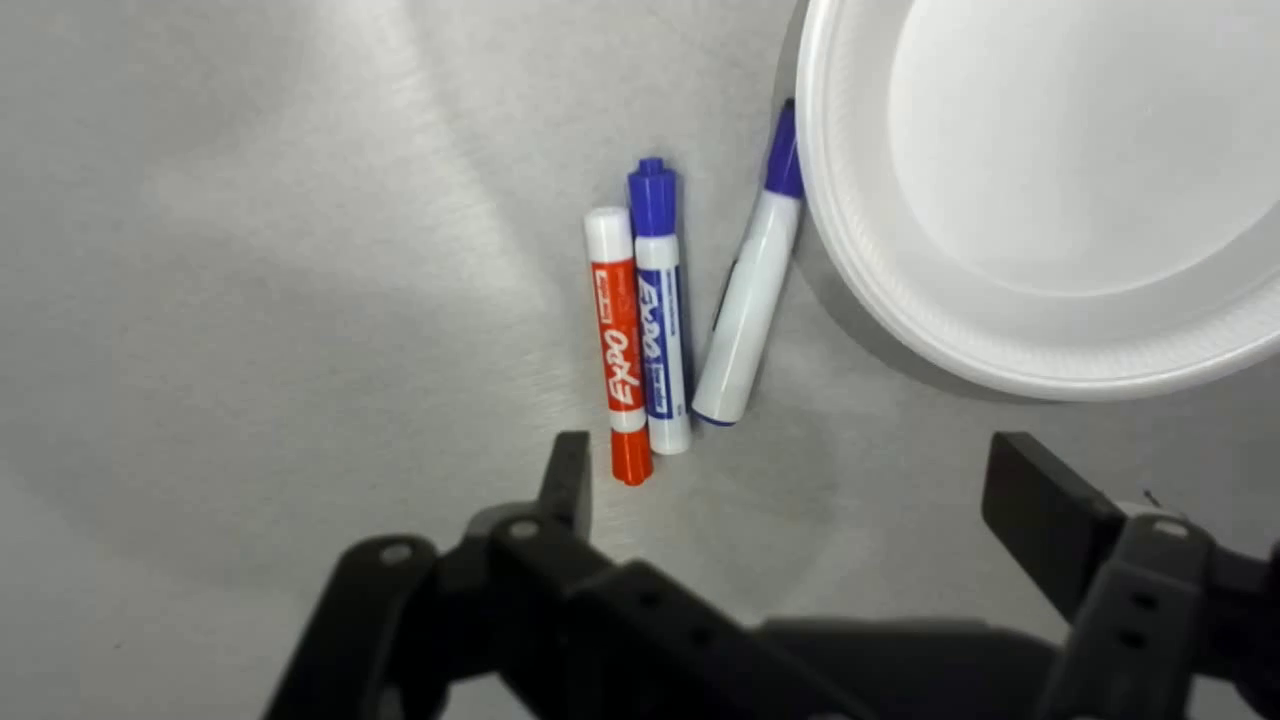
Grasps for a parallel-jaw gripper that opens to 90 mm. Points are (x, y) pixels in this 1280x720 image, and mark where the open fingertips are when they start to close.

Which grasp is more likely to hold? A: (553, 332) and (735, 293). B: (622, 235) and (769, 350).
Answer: A

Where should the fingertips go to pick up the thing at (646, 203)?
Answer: [[578, 330], [708, 323]]

